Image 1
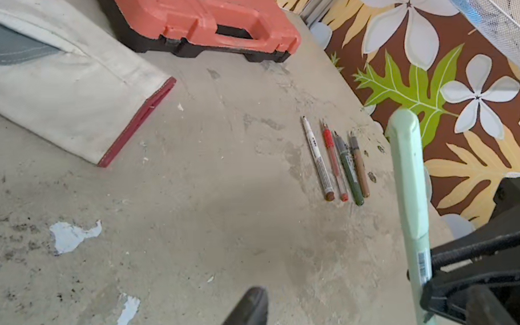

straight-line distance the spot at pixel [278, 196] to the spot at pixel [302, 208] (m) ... 0.034
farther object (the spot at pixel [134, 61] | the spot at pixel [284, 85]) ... spot at pixel [284, 85]
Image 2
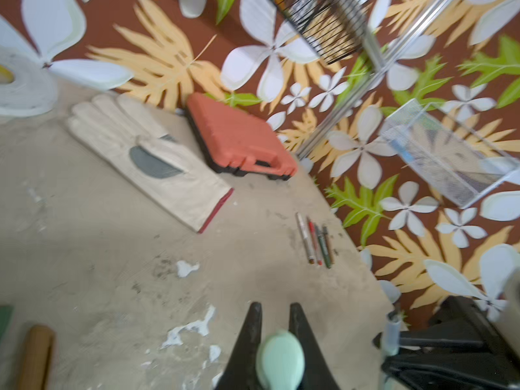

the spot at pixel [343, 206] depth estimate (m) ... 0.770
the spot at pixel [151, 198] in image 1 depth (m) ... 0.356
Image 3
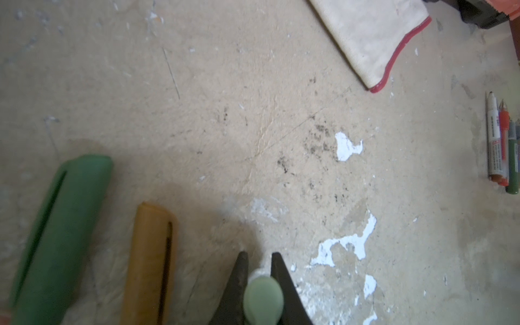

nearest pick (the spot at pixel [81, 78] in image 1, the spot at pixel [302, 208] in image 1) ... spot at pixel [81, 78] in image 1
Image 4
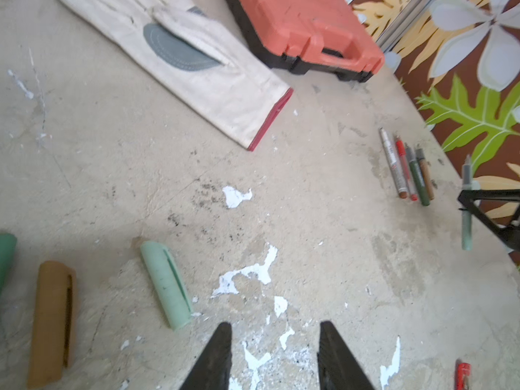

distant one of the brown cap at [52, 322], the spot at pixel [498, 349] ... spot at pixel [498, 349]
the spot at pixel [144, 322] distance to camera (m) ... 0.162
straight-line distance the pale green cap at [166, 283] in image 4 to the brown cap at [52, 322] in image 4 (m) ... 0.057
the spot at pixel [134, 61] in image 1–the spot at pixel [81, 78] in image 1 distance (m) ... 0.053
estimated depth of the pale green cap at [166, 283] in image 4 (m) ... 0.166
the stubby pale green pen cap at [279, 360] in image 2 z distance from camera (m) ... 0.057
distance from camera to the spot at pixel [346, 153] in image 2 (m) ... 0.772
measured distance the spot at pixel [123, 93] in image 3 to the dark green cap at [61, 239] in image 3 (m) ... 0.059
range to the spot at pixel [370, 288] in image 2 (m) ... 0.562
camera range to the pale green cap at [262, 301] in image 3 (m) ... 0.056
